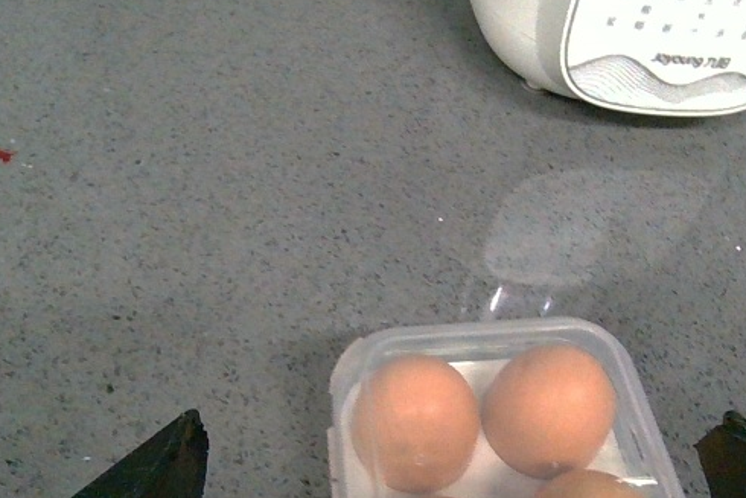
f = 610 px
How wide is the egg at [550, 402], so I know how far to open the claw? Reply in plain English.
The egg at [550, 402] is roughly 3.9 cm across.

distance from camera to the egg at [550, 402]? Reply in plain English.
The depth at the egg at [550, 402] is 19.2 cm.

